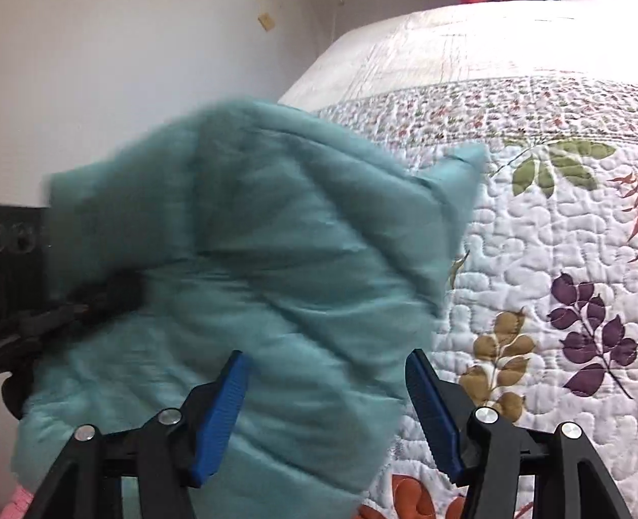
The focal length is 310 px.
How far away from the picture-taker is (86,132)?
0.792 meters

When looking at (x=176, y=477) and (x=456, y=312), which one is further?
(x=456, y=312)

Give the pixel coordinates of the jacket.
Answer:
[274,283]

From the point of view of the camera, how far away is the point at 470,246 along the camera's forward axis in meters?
0.203

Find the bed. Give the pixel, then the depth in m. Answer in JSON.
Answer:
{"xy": [578, 192], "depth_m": 0.171}

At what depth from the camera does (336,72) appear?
643 mm

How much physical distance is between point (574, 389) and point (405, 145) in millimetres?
314

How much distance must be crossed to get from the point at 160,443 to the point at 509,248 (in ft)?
0.714

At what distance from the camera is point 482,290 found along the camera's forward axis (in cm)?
18.2

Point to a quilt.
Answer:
[604, 283]

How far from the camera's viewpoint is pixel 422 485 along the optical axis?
0.130 m

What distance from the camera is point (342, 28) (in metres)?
1.460

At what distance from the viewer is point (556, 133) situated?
0.226 m

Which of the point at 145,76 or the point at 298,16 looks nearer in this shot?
the point at 145,76

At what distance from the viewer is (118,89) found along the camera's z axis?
2.771 ft

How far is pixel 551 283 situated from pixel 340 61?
760mm

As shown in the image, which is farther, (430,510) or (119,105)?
(119,105)

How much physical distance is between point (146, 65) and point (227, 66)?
392 millimetres

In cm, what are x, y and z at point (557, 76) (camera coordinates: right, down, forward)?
(34.9, -27.7, 29.5)

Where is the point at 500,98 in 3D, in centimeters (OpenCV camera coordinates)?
(23.8, -21.7, 32.0)
